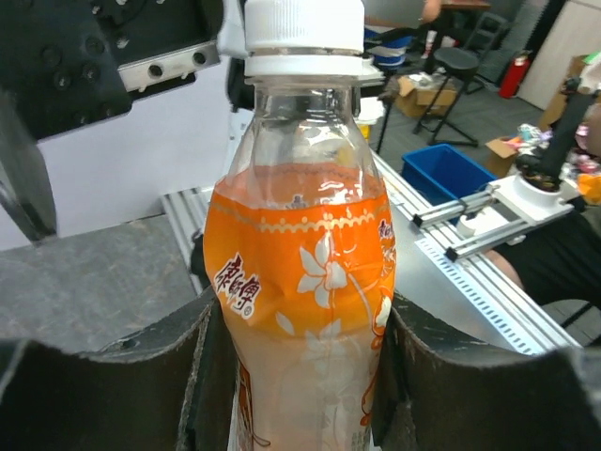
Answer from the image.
Operator: depth check: the spot at (148, 319) vs the spot at (353, 227), which is farther
Answer in a sentence.
Robot: The spot at (148, 319) is further.
Operator: Please tell me the depth of the spot at (191, 408) as seen from the camera. Answer in cm. Tell me briefly.
Robot: Approximately 7.0 centimetres.
Operator: Please tell me the depth of the spot at (438, 138) as seen from the camera. Answer in cm. Tell me briefly.
Robot: Looks like 278.1 centimetres.
Operator: From the camera's viewpoint, is the spot at (468, 39) closer in than the spot at (117, 40)? Reply YES or NO.
Robot: NO
